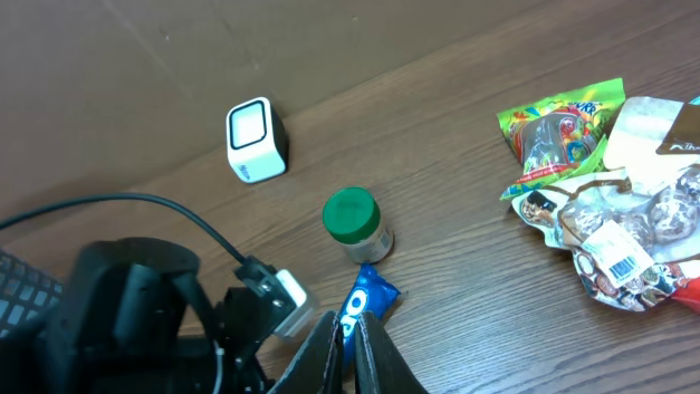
distance from camera to the spot at pixel (653, 231): 328mm
the spot at pixel (561, 295) camera range: 365mm
farther item, the spot at pixel (246, 377) vs the spot at pixel (49, 263): The spot at pixel (49, 263)
